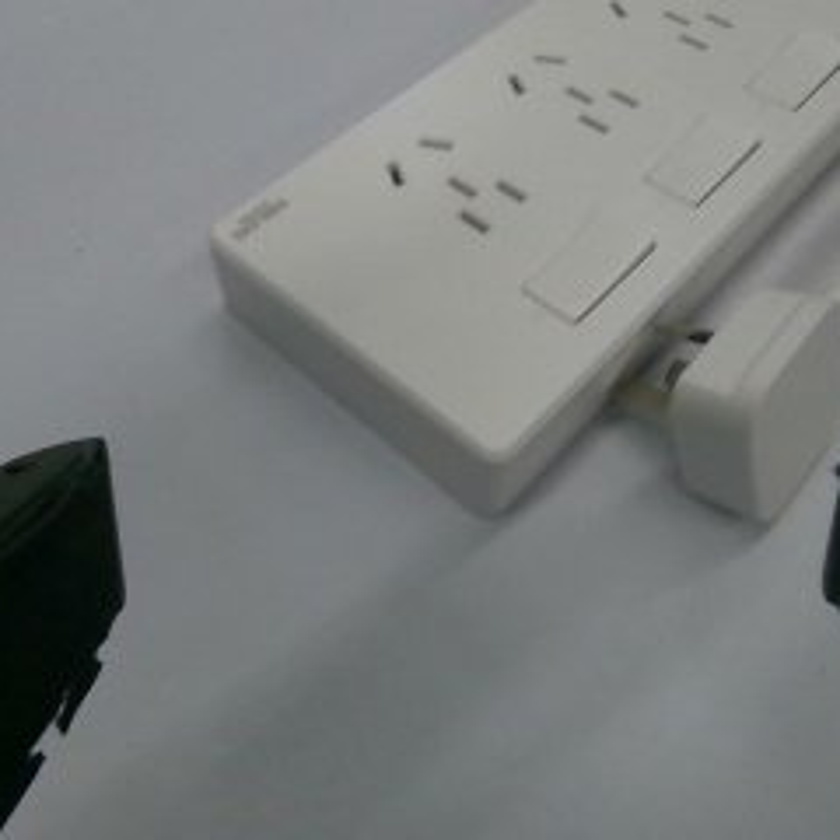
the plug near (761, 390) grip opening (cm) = 4.2
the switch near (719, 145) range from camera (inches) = 7.0
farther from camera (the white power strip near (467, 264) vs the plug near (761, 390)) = white power strip
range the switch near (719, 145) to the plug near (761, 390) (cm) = 7.7
